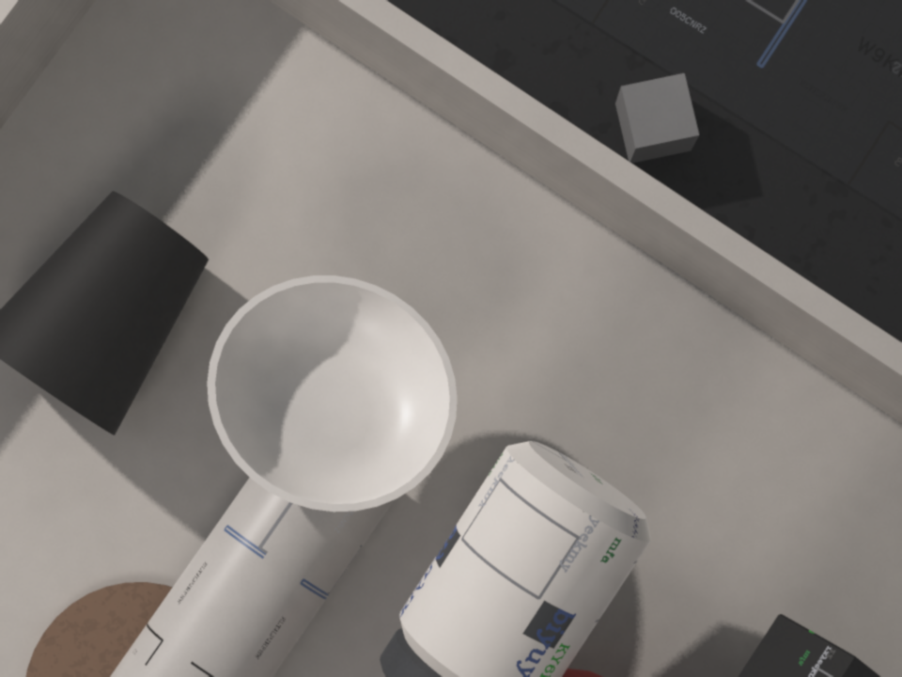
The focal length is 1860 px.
| the cup near (x=101, y=309) z distance from camera | 72.8 cm. |
| distance the cup near (x=101, y=309) to the block near (x=657, y=118) | 24.3 cm. |
| camera range to the bowl near (x=332, y=393) | 73.0 cm. |
| depth of the block near (x=657, y=118) | 77.9 cm. |
| viewer distance to the point at (x=392, y=645) | 68.8 cm. |
| line length the point at (x=181, y=165) to the bowl near (x=332, y=393) | 13.8 cm. |
| the point at (x=279, y=309) distance to camera | 72.5 cm. |
| depth reading for the point at (x=616, y=522) | 66.1 cm. |
